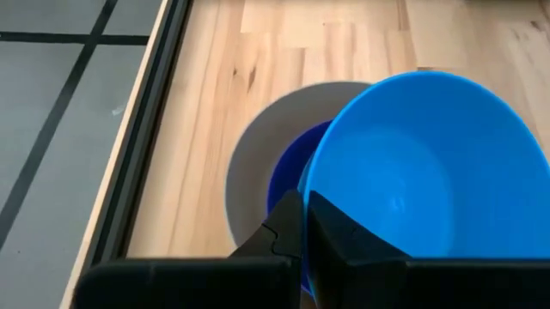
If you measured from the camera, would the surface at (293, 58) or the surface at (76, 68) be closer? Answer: That's the surface at (293, 58).
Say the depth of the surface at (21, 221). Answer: It's about 109.0 cm away.
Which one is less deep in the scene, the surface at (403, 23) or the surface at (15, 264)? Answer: That's the surface at (403, 23).
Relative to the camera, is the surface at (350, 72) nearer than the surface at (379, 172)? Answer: No.
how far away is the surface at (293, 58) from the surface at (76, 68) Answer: About 160.3 cm, straight-line.
